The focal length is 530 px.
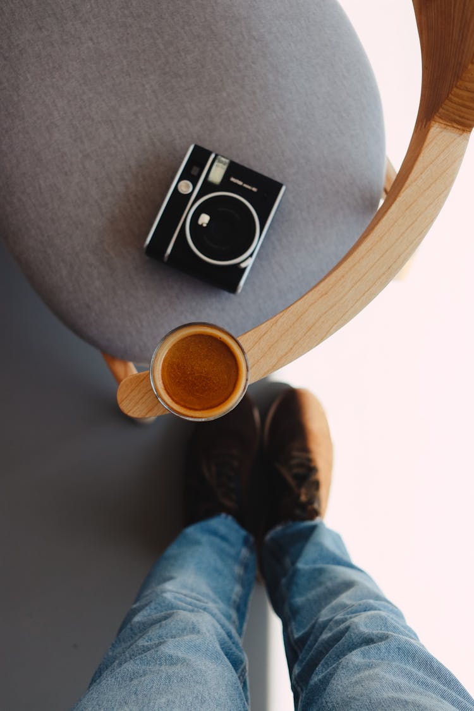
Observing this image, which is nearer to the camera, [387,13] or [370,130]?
[370,130]

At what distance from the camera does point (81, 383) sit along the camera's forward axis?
3.42 feet

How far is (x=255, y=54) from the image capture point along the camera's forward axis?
69cm

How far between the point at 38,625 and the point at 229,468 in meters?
0.45

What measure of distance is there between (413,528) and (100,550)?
64cm

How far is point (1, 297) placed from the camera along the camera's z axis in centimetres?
104

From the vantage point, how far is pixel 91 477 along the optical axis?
3.38ft

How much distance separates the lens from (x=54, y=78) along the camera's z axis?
0.67m

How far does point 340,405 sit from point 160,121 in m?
0.68

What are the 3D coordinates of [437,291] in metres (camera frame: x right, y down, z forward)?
(0.44, -0.14, 1.17)

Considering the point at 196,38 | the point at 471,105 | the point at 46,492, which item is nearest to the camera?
the point at 471,105

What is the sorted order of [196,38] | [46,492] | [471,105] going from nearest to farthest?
[471,105], [196,38], [46,492]

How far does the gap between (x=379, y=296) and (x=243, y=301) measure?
571 mm

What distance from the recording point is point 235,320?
2.25 ft

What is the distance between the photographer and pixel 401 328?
1149 mm

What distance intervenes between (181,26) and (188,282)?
13.0 inches

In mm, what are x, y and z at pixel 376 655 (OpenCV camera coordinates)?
(153, 328, 583)

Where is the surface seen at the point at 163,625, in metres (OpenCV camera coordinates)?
(-0.09, 0.32, 0.64)

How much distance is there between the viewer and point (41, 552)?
3.28 ft

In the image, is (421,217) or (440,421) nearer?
(421,217)

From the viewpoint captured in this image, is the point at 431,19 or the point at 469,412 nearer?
the point at 431,19

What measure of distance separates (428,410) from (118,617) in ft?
2.45

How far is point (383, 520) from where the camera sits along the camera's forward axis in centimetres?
110
